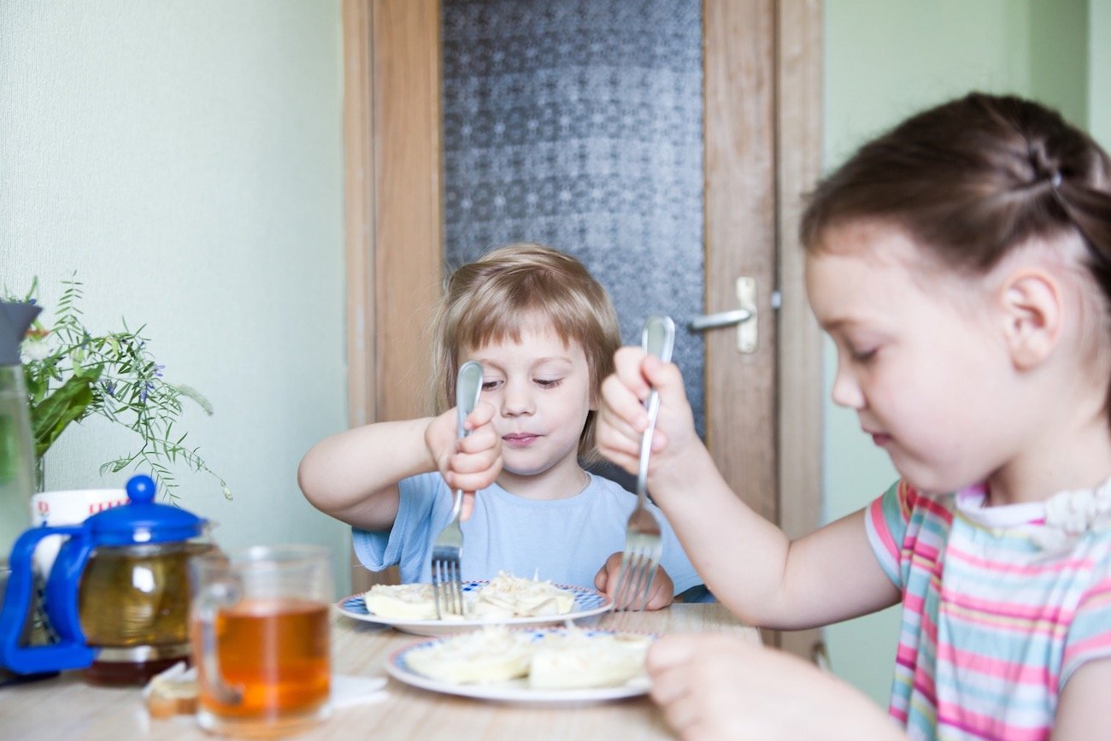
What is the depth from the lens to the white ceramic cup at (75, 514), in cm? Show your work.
Edges: (35, 570), (123, 486)
True size across the view ≈ 9.4 cm
Size in the image = sqrt((123 - 35)^2 + (570 - 486)^2) = 122 px
Focal length ≈ 990 px
Distance from the camera = focal length * true size / size in the image = 990 * 9.4 / 122 = 76.3 cm
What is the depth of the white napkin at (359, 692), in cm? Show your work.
Edges: (331, 692), (388, 692)
True size across the view ≈ 3.8 cm
Size in the image = 388 - 331 = 57 px
Distance from the camera = focal length * true size / size in the image = 990 * 3.8 / 57 = 66.0 cm
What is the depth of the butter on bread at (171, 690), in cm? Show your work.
Edges: (174, 664), (174, 716)
True size across the view ≈ 3.4 cm
Size in the image = 716 - 664 = 52 px
Distance from the camera = focal length * true size / size in the image = 990 * 3.4 / 52 = 64.7 cm
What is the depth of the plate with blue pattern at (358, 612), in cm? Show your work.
Edges: (349, 619), (604, 596)
True size across the view ≈ 22.0 cm
Size in the image = sqrt((604 - 349)^2 + (619 - 596)^2) = 256 px
Distance from the camera = focal length * true size / size in the image = 990 * 22.0 / 256 = 85.1 cm
